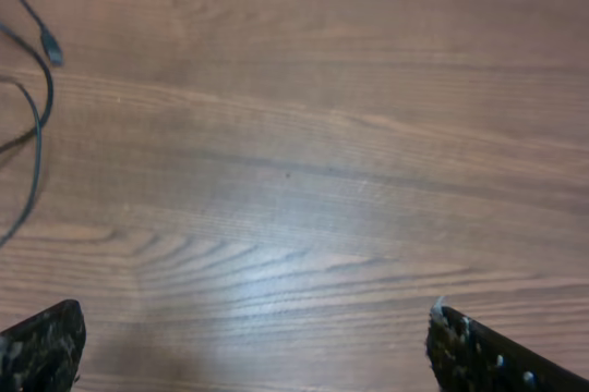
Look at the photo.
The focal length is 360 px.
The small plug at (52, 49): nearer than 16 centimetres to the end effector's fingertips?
No

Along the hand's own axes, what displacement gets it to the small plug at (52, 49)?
22.0 centimetres to the left / 4.9 centimetres up / 33.1 centimetres forward

